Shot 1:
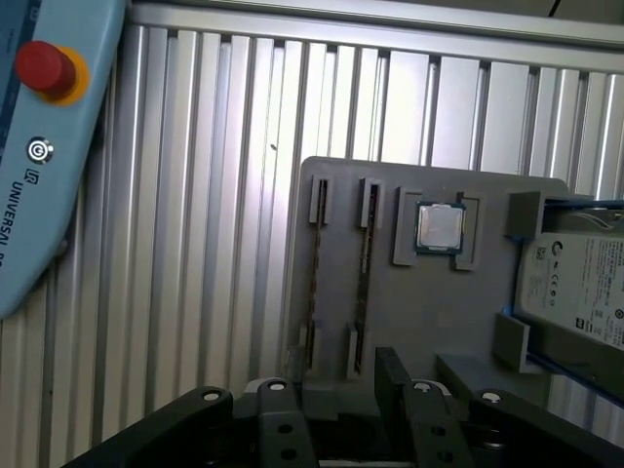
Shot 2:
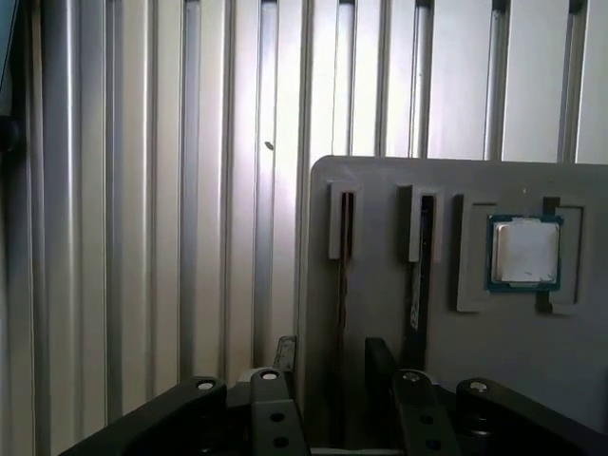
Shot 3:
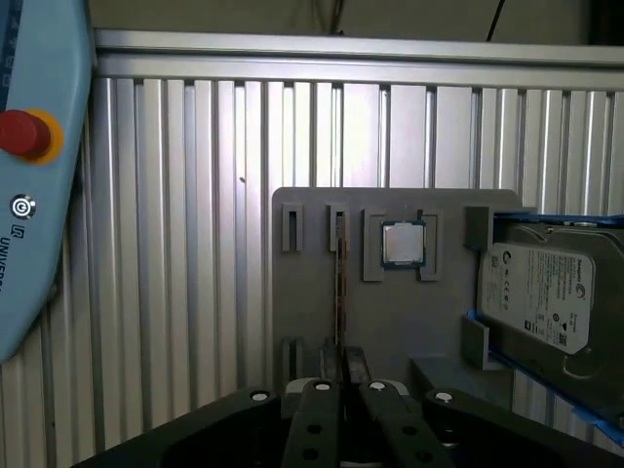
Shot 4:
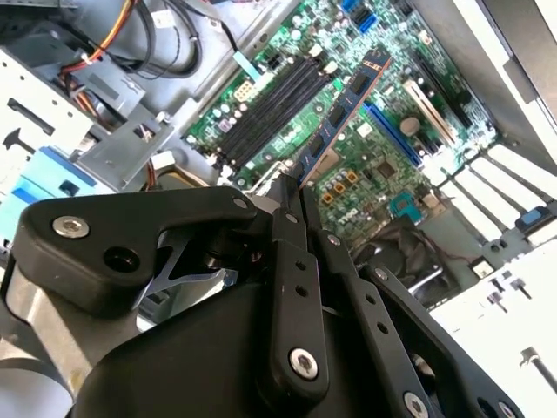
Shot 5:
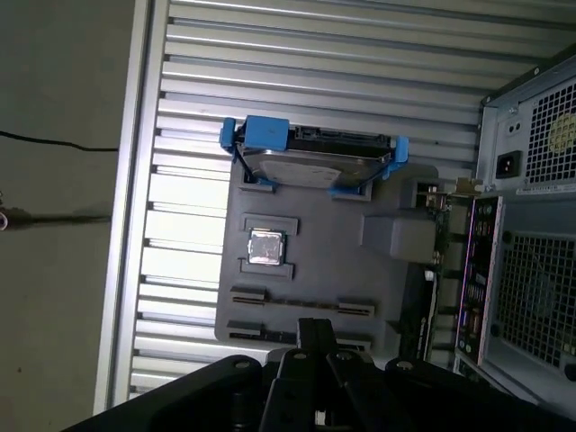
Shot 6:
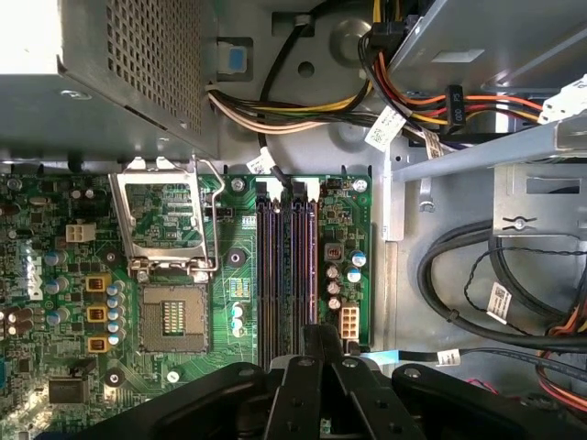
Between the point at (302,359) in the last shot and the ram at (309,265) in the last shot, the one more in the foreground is the point at (302,359) in the last shot.
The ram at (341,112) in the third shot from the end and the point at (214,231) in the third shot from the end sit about 81 mm from each other.
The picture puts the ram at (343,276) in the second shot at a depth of 191 mm.
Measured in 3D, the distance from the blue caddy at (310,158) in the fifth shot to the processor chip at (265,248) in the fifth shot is 150 mm.
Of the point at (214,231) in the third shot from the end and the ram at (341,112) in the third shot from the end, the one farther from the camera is the ram at (341,112) in the third shot from the end.
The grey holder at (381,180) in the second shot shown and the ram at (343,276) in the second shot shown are 52 mm apart.
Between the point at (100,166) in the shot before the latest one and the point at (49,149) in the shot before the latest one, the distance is 178 mm.
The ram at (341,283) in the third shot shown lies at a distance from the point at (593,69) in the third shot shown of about 283 mm.
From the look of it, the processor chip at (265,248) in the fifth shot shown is 359 mm from the camera.
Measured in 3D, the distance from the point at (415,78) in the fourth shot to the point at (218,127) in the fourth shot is 205 mm.
